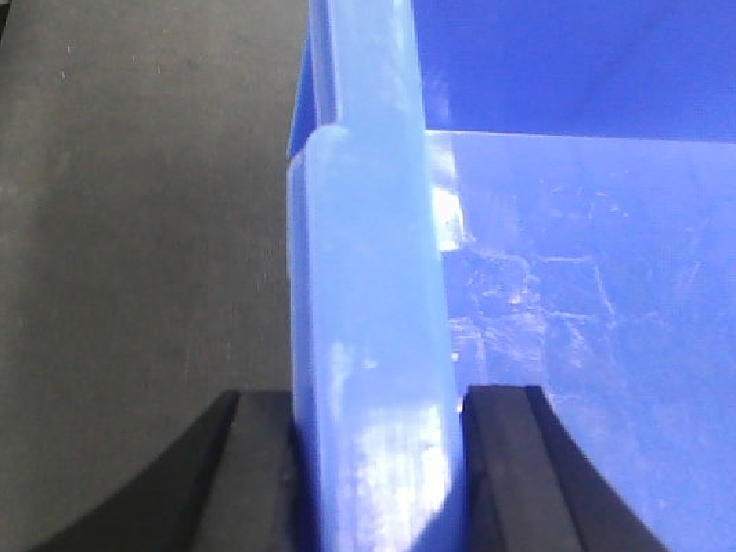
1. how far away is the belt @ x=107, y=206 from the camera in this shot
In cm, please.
53.0 centimeters
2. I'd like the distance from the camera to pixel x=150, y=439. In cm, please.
44.5 centimeters
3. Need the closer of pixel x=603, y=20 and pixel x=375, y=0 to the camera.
pixel x=375, y=0
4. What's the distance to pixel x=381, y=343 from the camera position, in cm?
9.4 centimeters
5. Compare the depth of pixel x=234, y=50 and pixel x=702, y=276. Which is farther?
pixel x=234, y=50
